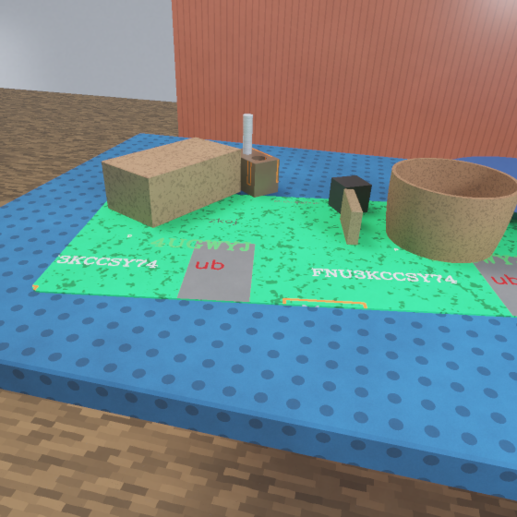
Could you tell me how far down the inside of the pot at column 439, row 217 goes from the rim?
6 cm
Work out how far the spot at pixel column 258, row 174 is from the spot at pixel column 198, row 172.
8 cm
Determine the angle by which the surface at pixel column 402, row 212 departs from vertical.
4 degrees
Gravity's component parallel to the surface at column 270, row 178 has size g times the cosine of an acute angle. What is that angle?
0 degrees
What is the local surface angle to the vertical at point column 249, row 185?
0 degrees
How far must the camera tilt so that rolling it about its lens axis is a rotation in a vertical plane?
30 degrees
